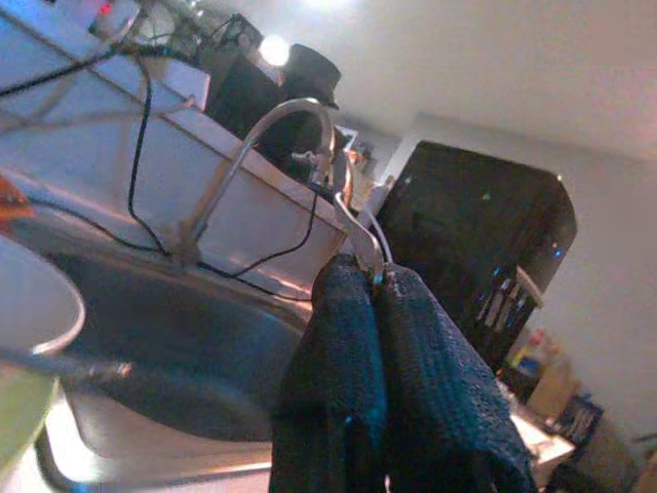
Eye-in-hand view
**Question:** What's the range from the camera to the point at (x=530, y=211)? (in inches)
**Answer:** 28.0in

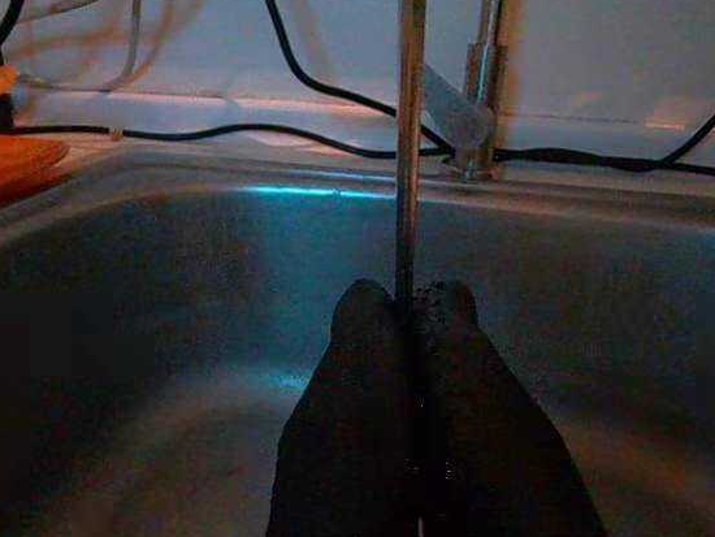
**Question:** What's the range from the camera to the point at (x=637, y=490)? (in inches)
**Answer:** 13.3in

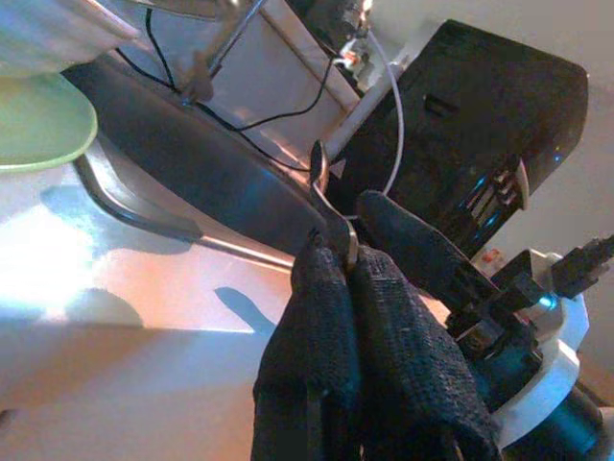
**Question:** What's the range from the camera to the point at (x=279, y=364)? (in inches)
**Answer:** 2.4in

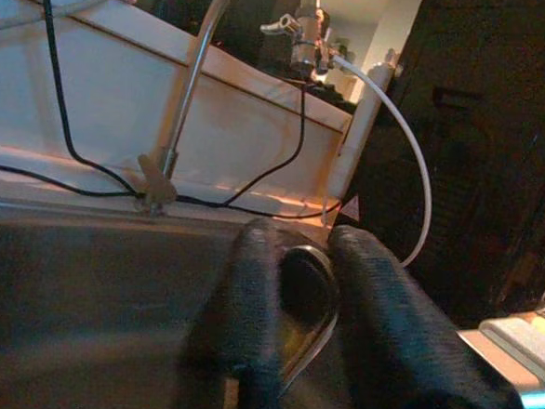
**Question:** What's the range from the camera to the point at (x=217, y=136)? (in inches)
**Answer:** 23.0in

